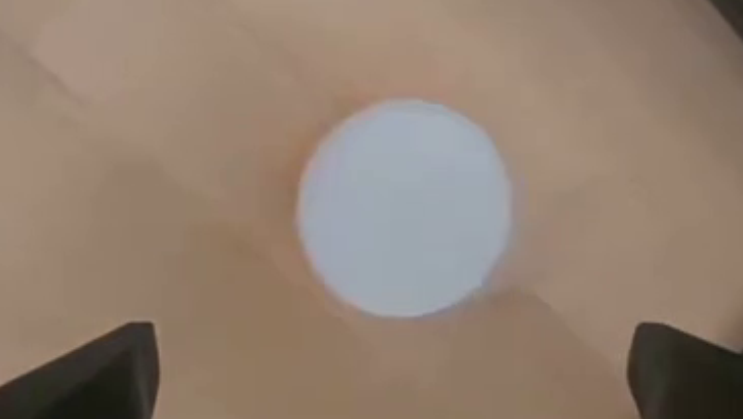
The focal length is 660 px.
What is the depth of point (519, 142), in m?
0.200
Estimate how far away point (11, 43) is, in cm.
18.1
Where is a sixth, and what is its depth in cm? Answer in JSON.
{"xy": [405, 209], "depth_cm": 13.8}
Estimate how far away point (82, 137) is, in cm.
18.7
